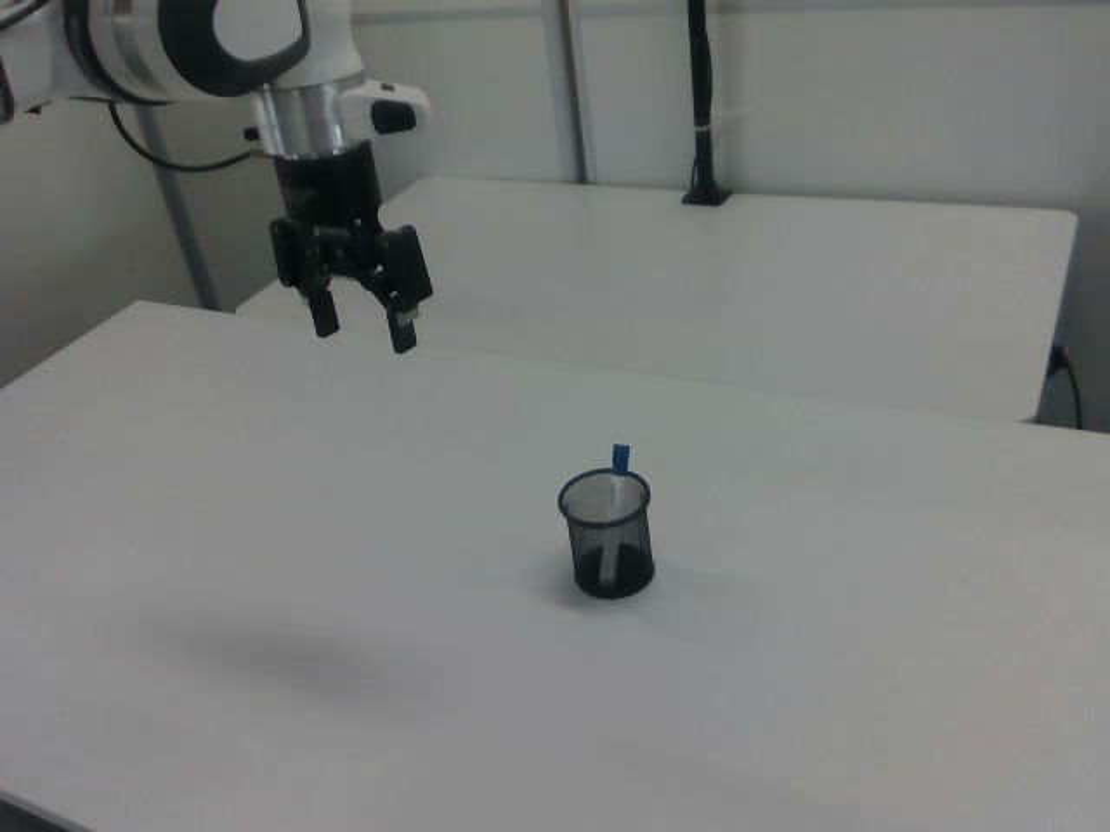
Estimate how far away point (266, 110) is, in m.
0.766
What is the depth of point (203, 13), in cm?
65.5
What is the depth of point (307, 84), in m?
0.754
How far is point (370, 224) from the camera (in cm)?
82.0
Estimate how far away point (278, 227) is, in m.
0.871
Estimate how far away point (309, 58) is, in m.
0.746
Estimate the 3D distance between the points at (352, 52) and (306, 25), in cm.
5.7
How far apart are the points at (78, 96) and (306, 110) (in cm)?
15.4
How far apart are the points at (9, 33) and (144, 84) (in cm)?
8.6
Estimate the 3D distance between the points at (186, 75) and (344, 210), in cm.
16.4
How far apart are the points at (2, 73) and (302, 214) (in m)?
0.218
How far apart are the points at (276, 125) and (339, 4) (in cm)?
9.7
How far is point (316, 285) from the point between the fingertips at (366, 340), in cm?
6.4
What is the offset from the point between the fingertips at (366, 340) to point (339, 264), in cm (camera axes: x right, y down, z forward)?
-1.5, -5.9, -4.2
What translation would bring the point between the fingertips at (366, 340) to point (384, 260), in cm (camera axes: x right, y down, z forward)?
2.1, -6.2, -4.1
